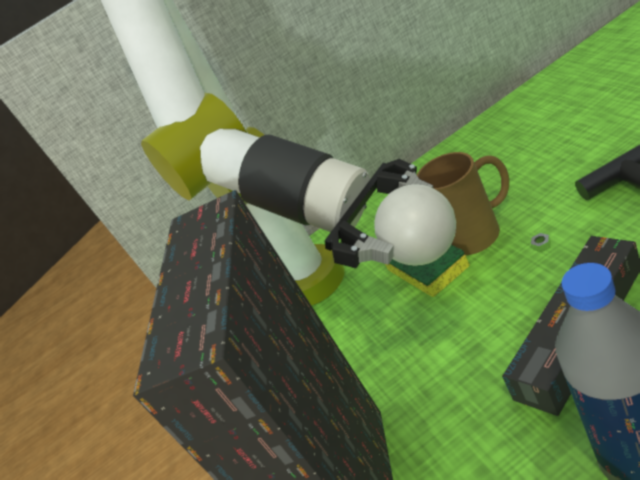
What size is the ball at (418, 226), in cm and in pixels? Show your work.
Actual size ≈ 6.4 cm
Edges: (392, 192), (440, 256)
Size in pixels = √((440 − 392)² + (256 − 192)²) = 80 px
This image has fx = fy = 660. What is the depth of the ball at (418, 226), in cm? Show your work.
Distance = focal length × actual size ÷ size in pixels = 660 × 6.4 ÷ 80 = 52.8 cm
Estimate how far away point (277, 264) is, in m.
0.543
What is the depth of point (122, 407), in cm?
243.5
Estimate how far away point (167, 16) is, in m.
0.618
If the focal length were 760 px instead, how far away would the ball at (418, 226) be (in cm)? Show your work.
Distance = focal length × actual size ÷ size in pixels = 760 × 6.4 ÷ 80 = 60.8 cm
